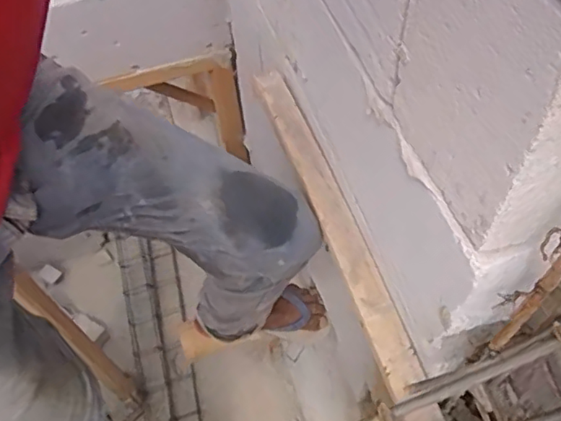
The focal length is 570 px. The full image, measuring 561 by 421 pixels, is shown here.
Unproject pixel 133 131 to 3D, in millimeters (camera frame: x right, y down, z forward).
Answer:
(-159, -86, 626)

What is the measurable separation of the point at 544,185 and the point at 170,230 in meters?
0.43

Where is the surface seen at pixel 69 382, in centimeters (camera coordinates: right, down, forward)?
(-26.9, 21.9, 76.1)

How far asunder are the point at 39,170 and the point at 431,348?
445 mm

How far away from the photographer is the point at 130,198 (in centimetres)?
62.9

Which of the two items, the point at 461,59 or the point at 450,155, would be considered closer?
the point at 461,59

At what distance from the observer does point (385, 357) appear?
0.60 m

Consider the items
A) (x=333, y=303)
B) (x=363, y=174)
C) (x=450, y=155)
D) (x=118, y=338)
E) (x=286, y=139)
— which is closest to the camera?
(x=450, y=155)

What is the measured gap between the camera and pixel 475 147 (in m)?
0.35

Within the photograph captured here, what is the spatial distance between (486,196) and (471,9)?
4.67 inches

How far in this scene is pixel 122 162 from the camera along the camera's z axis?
0.61m

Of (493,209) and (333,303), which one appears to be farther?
(333,303)

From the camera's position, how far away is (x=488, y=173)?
345 mm

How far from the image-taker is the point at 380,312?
624 millimetres

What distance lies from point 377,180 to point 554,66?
0.976 ft

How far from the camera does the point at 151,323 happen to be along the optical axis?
9.409 feet

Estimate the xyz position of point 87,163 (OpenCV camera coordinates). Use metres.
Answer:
(-0.203, -0.050, 0.613)

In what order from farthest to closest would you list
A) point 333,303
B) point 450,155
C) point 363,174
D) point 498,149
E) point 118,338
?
point 118,338
point 333,303
point 363,174
point 450,155
point 498,149

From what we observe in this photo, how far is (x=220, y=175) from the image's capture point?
64.8 cm

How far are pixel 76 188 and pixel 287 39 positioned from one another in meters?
0.33

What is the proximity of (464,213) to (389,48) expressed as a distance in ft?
0.45

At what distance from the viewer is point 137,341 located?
2.80m

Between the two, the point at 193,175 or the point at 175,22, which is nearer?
the point at 193,175
